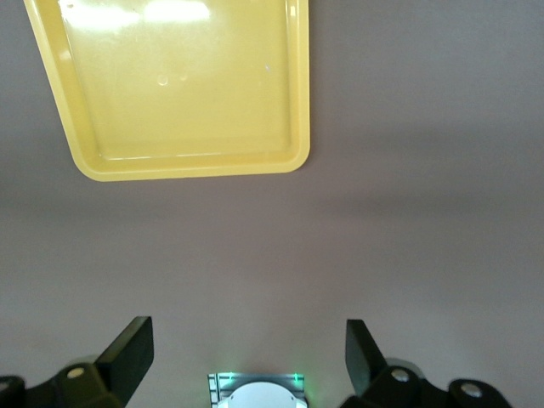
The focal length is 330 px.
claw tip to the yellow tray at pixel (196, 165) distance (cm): 34
